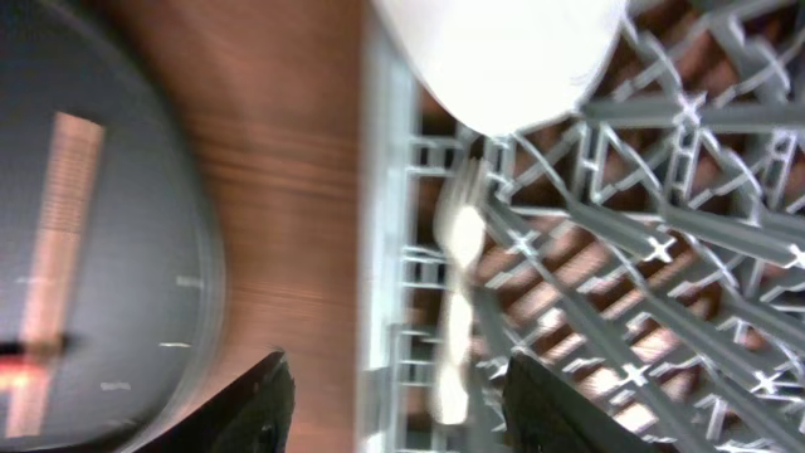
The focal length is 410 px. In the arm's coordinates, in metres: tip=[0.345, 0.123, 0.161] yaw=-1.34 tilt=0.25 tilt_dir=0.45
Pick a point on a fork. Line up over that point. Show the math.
Fork: pixel (459, 224)
Where the gripper would land: (414, 235)
Error right in the picture ≈ 0.025 m
Error up in the picture ≈ 0.013 m
Picture right, in the arm's axes = (cos(yaw), sin(yaw)) = (cos(-1.34), sin(-1.34)) = (0.229, -0.973)
Picture up, in the arm's axes = (-sin(yaw), cos(yaw)) = (0.973, 0.229)
Move = error right · picture right + error up · picture up = 0.025 · (0.229, -0.973) + 0.013 · (0.973, 0.229) = (0.018, -0.021) m
New position = tip + move = (0.345, 0.123) + (0.018, -0.021) = (0.363, 0.102) m
Distance to move = √(0.018² + (-0.021)²) = 0.028 m
Already lined up (within 0.02 m)? 0.028 ≥ 0.02, so no
